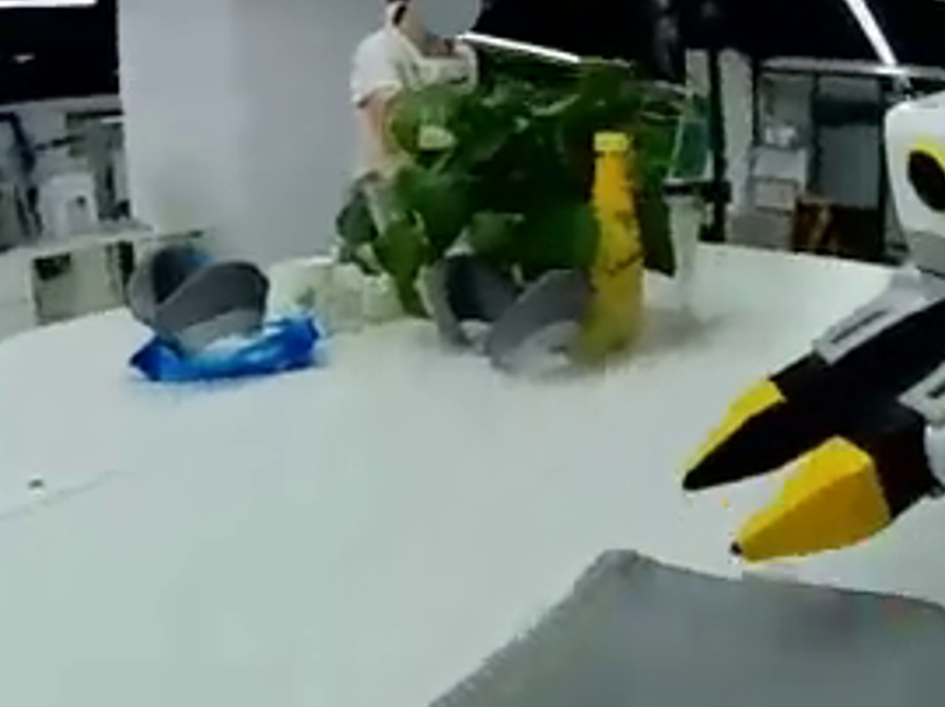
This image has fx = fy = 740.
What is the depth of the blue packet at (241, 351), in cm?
70.3
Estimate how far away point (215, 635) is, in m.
0.295
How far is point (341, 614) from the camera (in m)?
0.307
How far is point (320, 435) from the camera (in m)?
0.511
